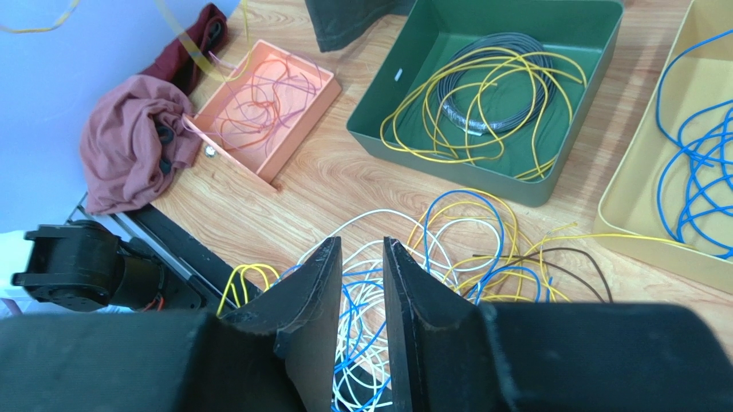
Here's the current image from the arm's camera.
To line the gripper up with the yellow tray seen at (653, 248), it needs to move 19.9cm to the right.
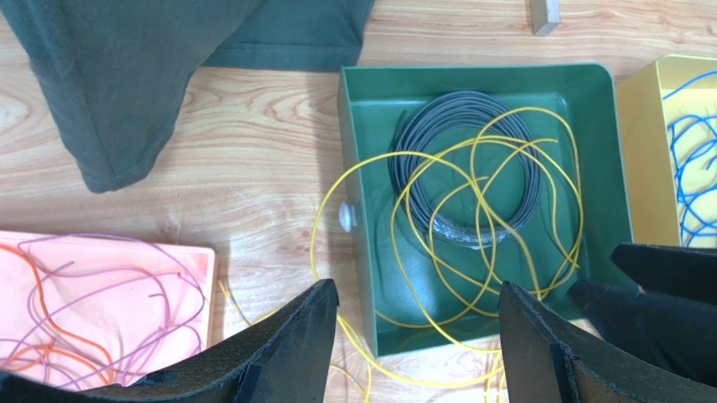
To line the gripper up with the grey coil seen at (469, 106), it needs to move 3.7cm to the right.
